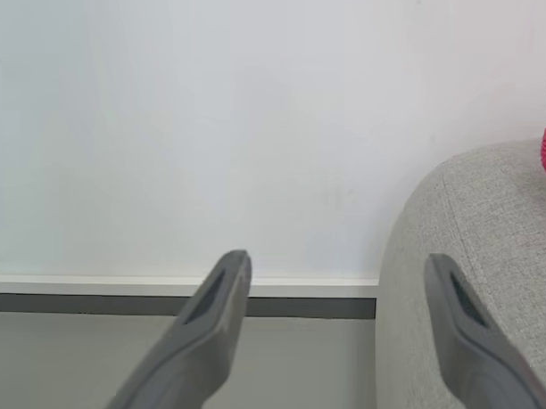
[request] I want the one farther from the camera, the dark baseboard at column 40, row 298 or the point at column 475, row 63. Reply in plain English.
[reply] Of the dark baseboard at column 40, row 298 and the point at column 475, row 63, the more remote from the camera is the dark baseboard at column 40, row 298.
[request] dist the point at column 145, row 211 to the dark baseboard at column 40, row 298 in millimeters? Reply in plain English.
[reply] Measured in 3D, the distance from the point at column 145, row 211 to the dark baseboard at column 40, row 298 is 243 millimetres.
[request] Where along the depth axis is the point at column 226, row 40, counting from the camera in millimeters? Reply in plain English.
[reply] The camera sees the point at column 226, row 40 at a depth of 462 millimetres.
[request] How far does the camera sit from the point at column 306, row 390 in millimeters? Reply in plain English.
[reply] The distance between the lens and the point at column 306, row 390 is 533 millimetres.
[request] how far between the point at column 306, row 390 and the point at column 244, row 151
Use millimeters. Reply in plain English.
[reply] Between the point at column 306, row 390 and the point at column 244, row 151, the distance is 302 millimetres.
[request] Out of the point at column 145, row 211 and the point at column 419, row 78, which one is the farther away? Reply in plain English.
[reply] Comparing the point at column 145, row 211 with the point at column 419, row 78, the object at greater depth is the point at column 145, row 211.
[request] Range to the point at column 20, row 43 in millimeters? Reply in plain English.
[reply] The distance between the lens and the point at column 20, row 43 is 497 millimetres.
